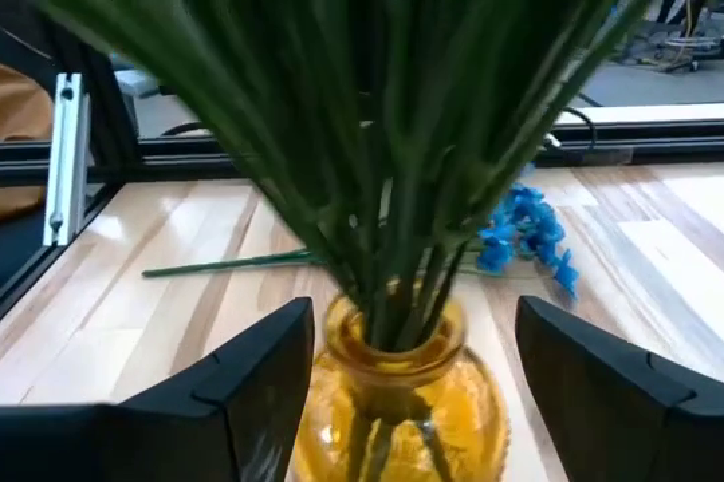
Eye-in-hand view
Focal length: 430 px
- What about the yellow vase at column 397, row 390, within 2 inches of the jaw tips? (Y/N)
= Y
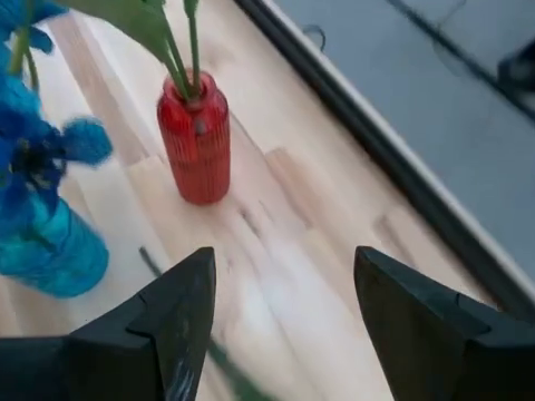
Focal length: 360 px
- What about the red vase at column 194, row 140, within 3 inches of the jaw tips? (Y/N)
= N
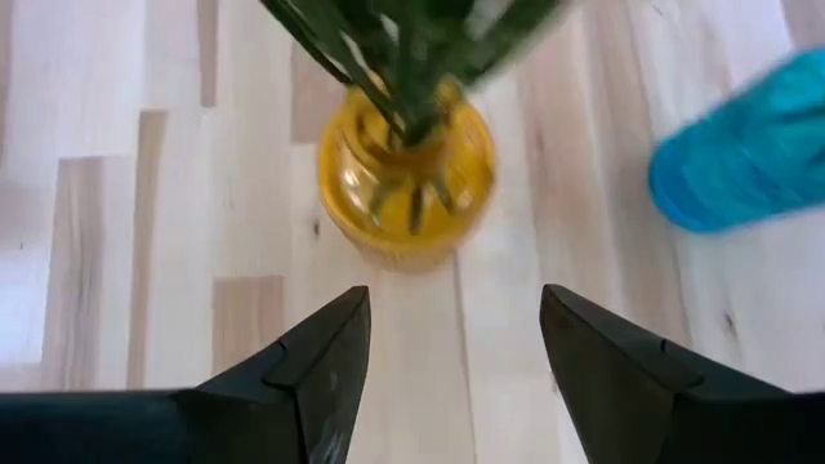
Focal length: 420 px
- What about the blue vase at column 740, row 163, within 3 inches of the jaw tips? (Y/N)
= N
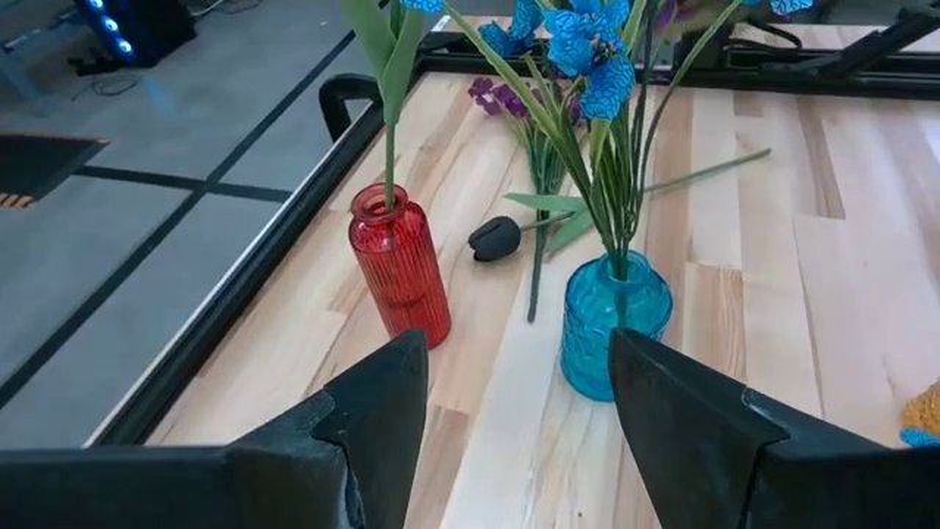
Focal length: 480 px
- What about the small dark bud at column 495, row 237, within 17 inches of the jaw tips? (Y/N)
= Y
